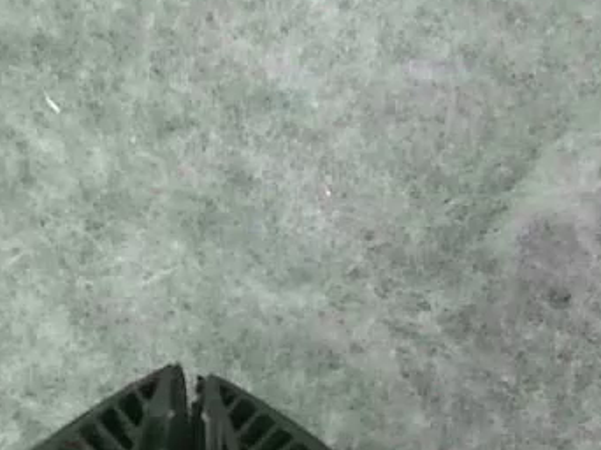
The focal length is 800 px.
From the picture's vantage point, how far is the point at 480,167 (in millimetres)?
160

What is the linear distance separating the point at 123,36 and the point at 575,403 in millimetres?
109

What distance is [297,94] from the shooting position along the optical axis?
15.4cm

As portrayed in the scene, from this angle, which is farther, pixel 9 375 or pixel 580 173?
pixel 580 173

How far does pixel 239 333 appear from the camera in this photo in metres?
0.14

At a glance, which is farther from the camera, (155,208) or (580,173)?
(580,173)

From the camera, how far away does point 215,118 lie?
149 mm

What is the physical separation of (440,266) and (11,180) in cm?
8.1

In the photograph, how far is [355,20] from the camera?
160 mm

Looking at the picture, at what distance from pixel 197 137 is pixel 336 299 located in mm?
39

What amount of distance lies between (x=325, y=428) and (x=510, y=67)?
0.08 meters

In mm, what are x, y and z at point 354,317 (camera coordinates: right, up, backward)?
(10, -17, -147)

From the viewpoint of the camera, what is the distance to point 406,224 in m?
0.15

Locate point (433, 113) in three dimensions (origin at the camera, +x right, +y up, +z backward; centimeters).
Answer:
(2.6, 2.2, -16.0)

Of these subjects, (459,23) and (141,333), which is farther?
(459,23)

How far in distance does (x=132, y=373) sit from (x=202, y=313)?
16 millimetres

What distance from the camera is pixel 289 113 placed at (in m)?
0.15

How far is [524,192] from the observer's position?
0.528 ft

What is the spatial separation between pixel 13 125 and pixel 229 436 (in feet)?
0.23

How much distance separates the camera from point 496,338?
154 mm

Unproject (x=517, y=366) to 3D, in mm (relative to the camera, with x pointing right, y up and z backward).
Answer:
(41, -27, -153)
